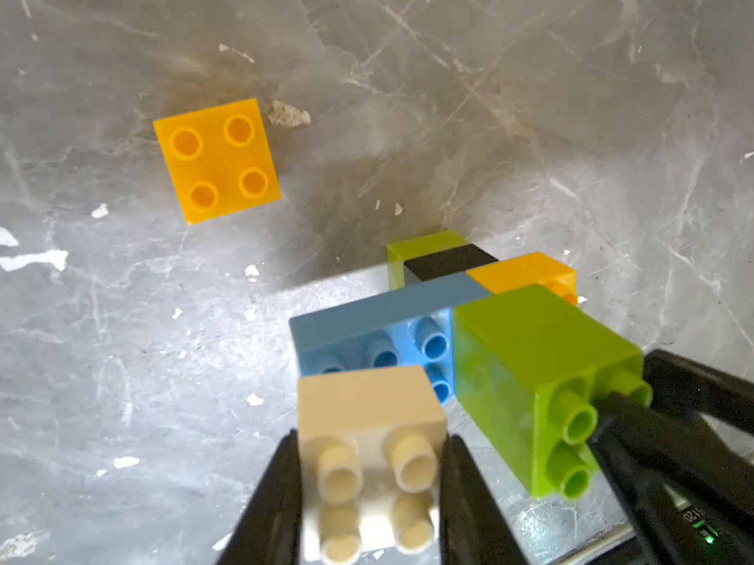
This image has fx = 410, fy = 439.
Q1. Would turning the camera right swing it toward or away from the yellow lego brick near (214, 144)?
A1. away from

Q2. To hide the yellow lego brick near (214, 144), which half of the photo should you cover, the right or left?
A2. left

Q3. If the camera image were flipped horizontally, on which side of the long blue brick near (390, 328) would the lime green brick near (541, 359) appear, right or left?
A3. left

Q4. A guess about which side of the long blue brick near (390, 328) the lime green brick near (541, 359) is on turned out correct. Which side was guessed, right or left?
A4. right

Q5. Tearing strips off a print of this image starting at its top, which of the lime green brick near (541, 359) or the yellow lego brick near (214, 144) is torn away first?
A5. the yellow lego brick

